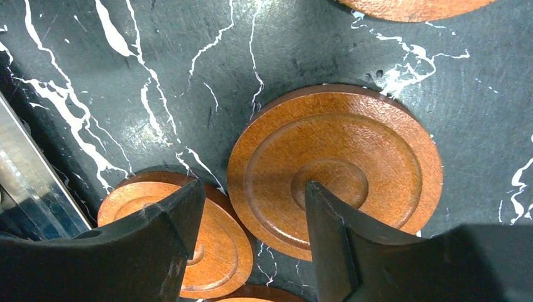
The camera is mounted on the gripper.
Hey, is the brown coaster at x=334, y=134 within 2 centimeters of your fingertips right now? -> no
